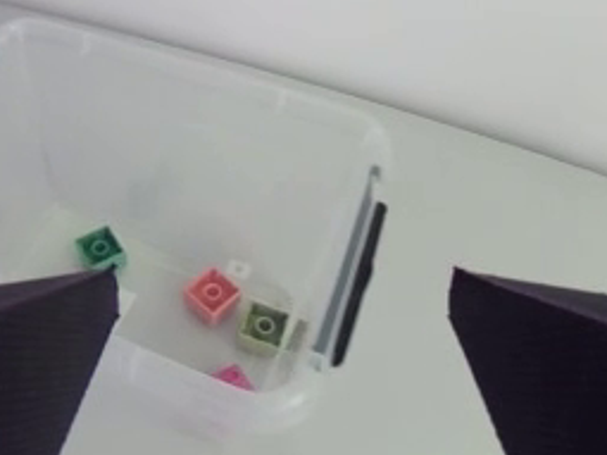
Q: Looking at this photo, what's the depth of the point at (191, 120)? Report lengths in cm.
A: 34.1
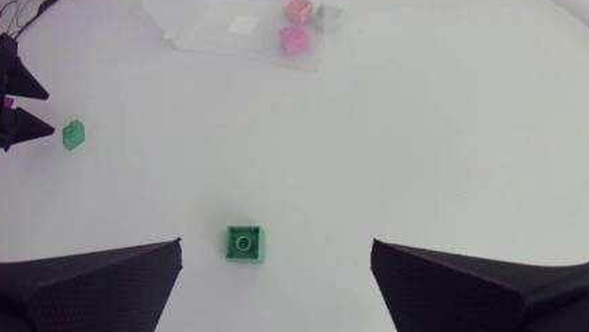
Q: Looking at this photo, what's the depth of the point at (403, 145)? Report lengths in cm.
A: 31.4
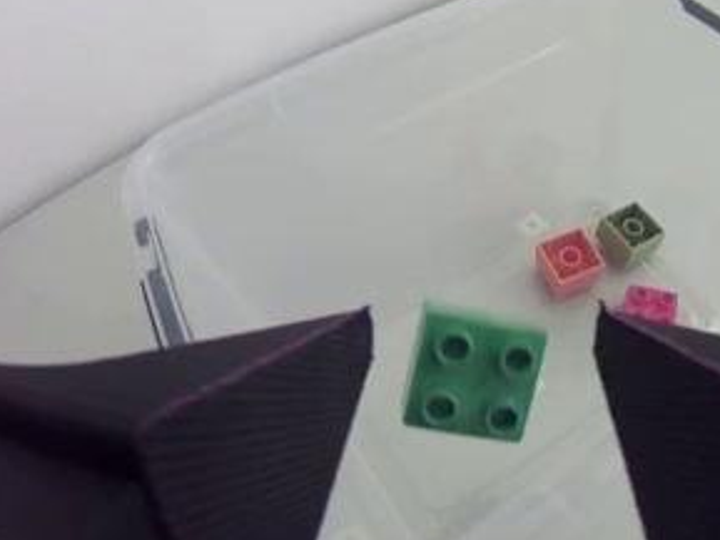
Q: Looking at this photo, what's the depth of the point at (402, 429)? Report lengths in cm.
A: 31.3
